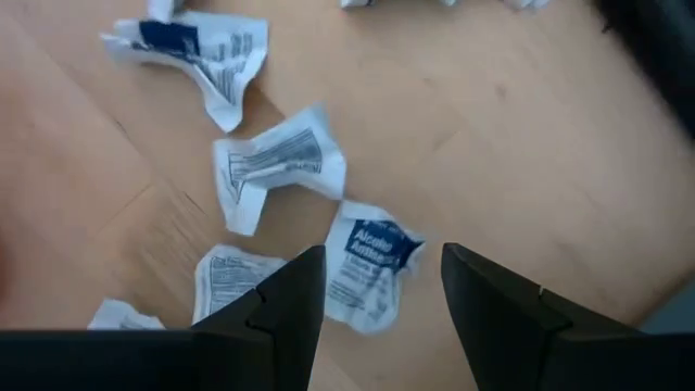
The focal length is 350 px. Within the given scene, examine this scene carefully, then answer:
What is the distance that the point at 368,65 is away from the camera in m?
0.121

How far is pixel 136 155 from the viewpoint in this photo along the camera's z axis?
12.2 centimetres

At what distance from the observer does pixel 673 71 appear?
11.7cm

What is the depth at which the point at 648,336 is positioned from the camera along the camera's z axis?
1.61 inches

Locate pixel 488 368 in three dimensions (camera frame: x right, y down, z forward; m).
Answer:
(0.031, 0.038, 0.078)

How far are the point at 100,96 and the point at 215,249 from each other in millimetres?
66

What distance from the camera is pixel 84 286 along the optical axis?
0.403 ft

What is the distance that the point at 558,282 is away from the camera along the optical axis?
129 millimetres

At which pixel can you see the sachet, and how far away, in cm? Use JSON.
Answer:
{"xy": [367, 264], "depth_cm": 12.2}

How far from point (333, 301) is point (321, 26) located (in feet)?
0.313

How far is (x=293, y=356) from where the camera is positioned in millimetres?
68

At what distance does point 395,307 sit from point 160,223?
0.292 feet

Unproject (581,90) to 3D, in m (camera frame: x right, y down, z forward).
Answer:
(0.082, -0.038, 0.123)

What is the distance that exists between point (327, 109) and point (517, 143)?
2.70 inches

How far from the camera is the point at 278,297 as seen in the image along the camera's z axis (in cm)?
6.9
